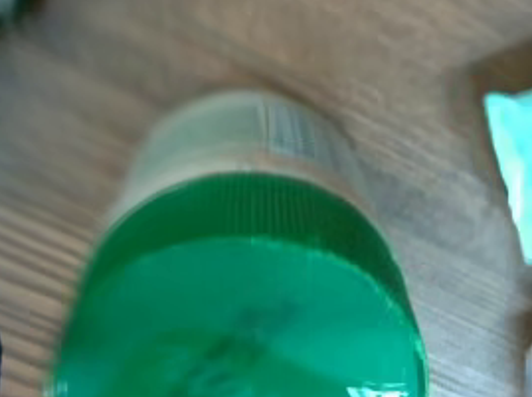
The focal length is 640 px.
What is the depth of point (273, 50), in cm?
17.5
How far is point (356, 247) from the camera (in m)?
0.106
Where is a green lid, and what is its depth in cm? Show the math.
Pixel: (242, 364)
Edges: (70, 320), (414, 320)
Size in pixels = 414 - 70 = 344 px
True size ~ 5.4 cm
Distance from the camera = focal length * true size / size in pixels = 640 * 5.4 / 344 = 10.0 cm
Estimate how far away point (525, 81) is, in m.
0.183
